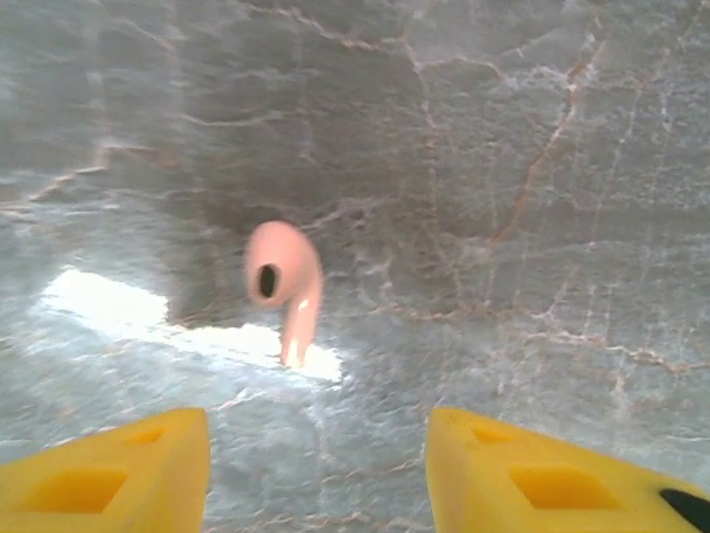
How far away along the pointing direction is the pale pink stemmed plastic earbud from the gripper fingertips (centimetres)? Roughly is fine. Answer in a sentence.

Only counting the approach direction, the pale pink stemmed plastic earbud is forward of the fingertip plane by 2 cm.

